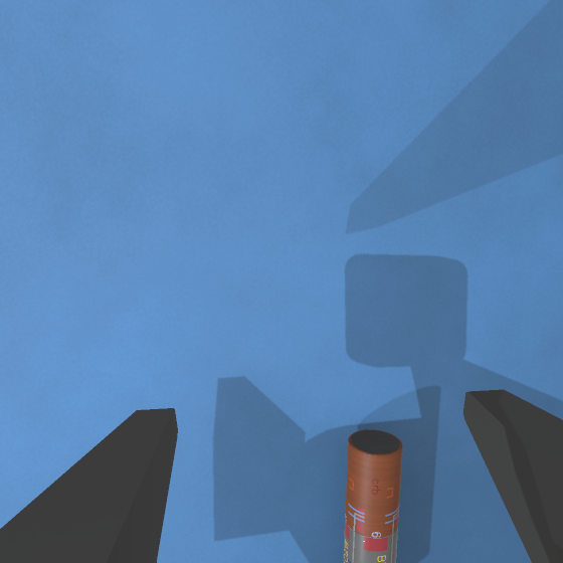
Prompt: From this vantage point, how far off is point (x=40, y=451) (mm)?
Response: about 145 millimeters

Prompt: Find the depth of the battery @ (x=372, y=497). Measure in mm.
Response: about 154 millimeters

Prompt: From the camera, how far is point (x=553, y=377) (mm)?
Response: about 185 millimeters

Prompt: Checking: how far is the battery @ (x=372, y=497) from point (x=553, y=377) (mm)?
Response: about 90 millimeters

Prompt: Seen from the camera, which is farther off, point (x=5, y=512) or point (x=499, y=344)?
Response: point (x=499, y=344)

Prompt: am i right that point (x=257, y=87) is further from camera than point (x=368, y=423)
Response: no

